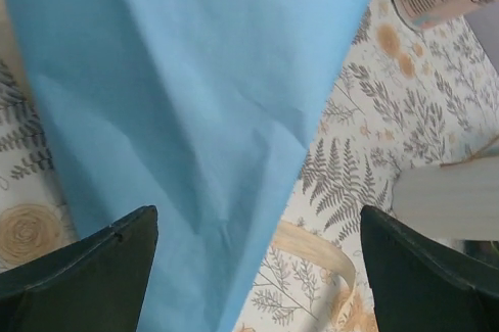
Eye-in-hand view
> Would moving right or moving left take the gripper away from the blue paper at column 184, row 39?
right
> After a forward step of 210 mm, would the gripper's fingertips sit short of the blue paper at column 184, row 39? Return a boolean.
False
